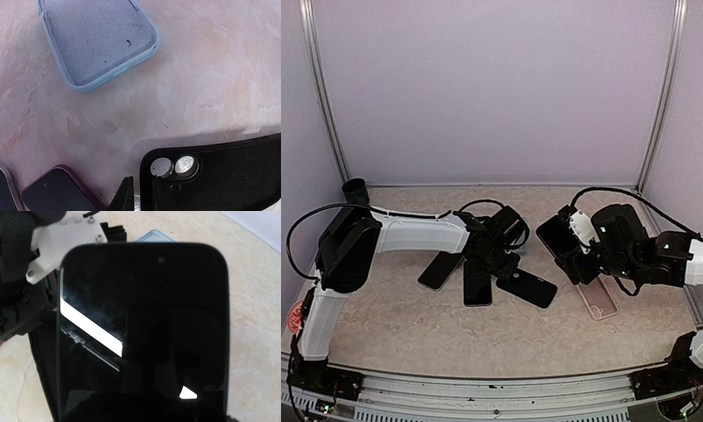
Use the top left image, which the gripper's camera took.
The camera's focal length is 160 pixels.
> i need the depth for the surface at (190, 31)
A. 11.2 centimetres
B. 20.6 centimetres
A
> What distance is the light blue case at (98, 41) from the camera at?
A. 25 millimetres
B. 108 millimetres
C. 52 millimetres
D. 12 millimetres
B
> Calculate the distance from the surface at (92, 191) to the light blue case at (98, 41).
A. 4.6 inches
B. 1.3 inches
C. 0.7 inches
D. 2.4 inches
A
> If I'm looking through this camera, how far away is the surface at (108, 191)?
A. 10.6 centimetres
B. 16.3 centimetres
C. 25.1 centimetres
A
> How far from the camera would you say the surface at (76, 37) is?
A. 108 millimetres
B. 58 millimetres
A
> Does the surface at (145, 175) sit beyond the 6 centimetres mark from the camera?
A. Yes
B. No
A
